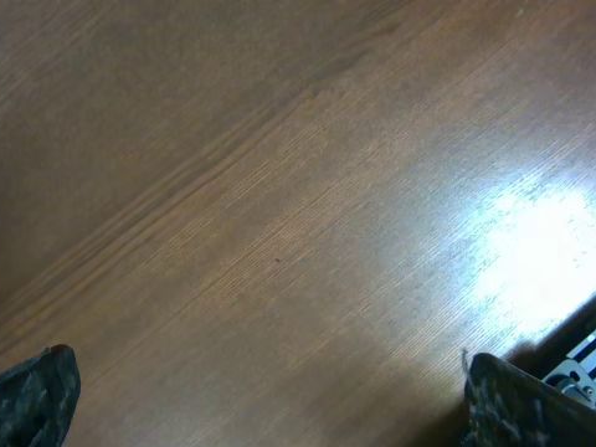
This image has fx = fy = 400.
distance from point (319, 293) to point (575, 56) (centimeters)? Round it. approx. 33 cm
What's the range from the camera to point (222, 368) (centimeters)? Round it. approx. 36 cm
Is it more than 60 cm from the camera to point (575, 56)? no
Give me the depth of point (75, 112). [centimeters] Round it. approx. 35 cm
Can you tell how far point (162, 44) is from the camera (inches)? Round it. approx. 14 in
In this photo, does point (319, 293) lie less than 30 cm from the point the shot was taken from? no
